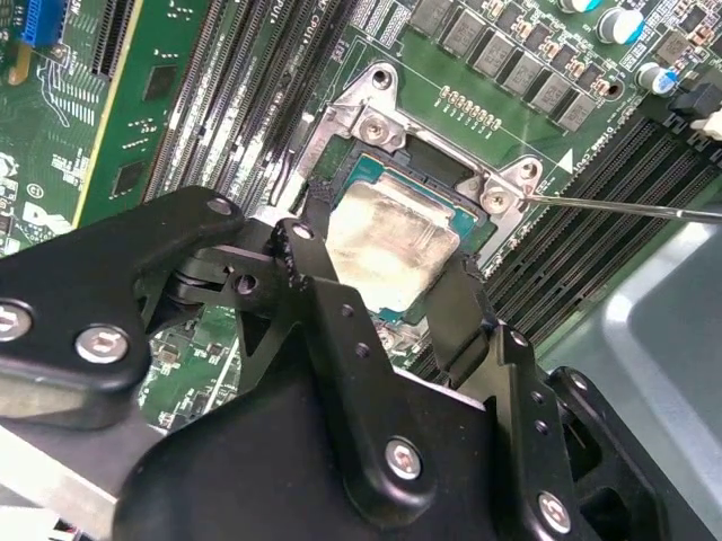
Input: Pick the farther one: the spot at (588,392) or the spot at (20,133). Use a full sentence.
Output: Of the spot at (588,392) and the spot at (20,133), the one farther from the camera is the spot at (20,133).
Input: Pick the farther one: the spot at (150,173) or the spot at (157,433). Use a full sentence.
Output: Of the spot at (150,173) and the spot at (157,433), the one farther from the camera is the spot at (150,173).
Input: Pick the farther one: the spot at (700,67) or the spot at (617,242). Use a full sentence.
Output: Of the spot at (700,67) and the spot at (617,242), the one farther from the camera is the spot at (617,242).
